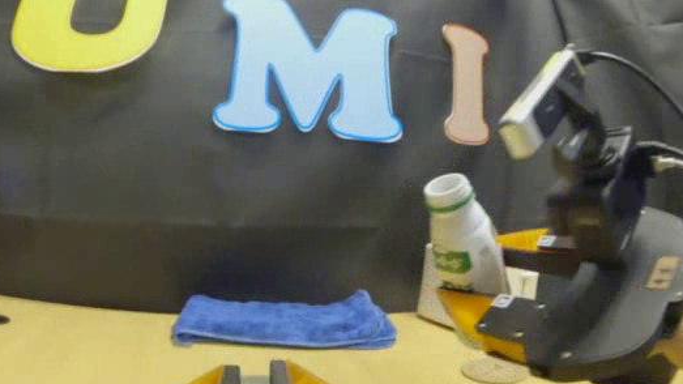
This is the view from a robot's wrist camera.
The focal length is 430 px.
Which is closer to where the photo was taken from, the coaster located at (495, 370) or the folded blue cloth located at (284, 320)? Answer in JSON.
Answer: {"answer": "coaster"}
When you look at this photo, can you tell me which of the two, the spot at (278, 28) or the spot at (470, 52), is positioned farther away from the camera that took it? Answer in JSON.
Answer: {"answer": "spot at (470, 52)"}
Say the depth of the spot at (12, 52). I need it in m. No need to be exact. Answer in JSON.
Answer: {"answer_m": 0.55}
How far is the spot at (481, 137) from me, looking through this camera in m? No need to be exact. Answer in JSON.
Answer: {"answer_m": 0.93}
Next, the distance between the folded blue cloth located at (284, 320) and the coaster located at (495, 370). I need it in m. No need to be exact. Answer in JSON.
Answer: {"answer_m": 0.35}
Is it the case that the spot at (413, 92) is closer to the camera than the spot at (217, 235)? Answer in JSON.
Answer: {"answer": false}
